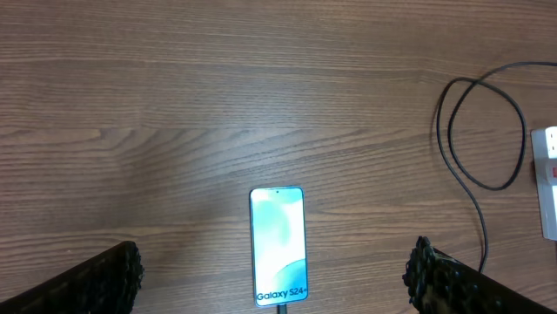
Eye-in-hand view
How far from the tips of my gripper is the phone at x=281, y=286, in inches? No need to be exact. 13 inches
